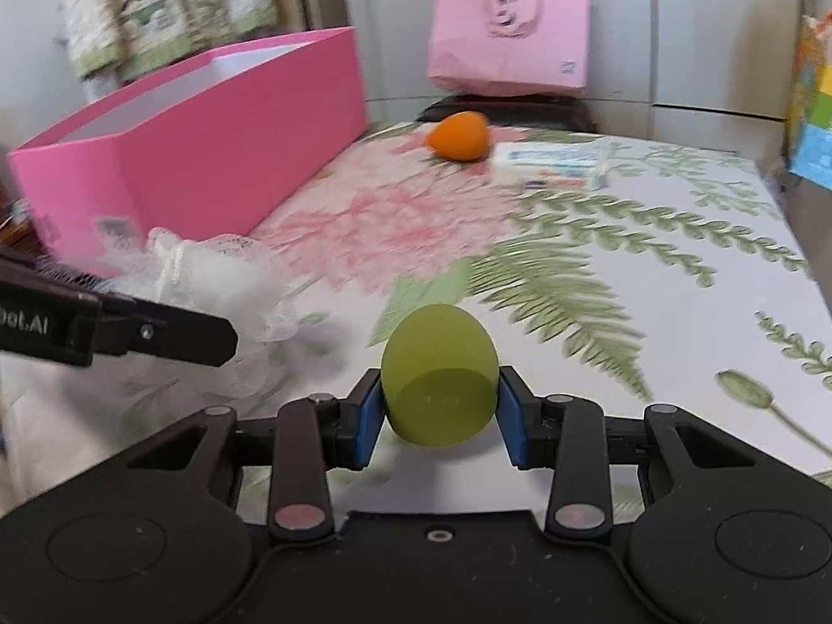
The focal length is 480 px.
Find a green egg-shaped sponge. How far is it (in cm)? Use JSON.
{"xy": [439, 360], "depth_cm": 12.5}
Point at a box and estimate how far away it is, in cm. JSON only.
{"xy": [199, 148], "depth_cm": 26.1}
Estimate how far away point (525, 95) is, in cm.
89.3
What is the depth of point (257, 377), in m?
0.189
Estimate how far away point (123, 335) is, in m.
0.123
